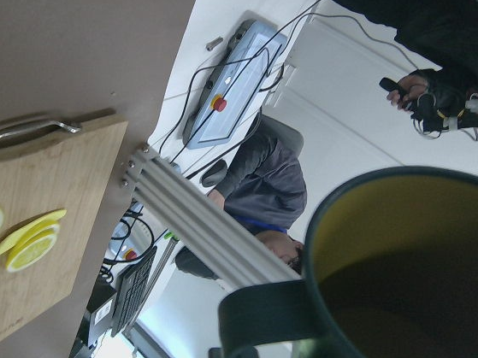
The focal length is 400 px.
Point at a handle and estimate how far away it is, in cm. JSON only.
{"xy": [275, 312], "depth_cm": 11.7}
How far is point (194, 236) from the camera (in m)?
0.48
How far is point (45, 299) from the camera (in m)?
0.55
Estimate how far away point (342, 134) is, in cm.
231.2
